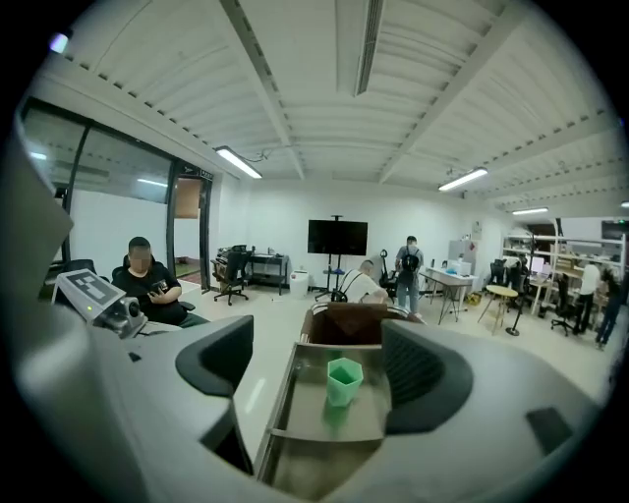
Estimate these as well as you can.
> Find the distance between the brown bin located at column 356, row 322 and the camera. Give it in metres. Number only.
0.62
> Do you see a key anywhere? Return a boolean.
false
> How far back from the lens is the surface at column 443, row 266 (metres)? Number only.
2.73
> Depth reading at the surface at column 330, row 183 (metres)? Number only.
3.23
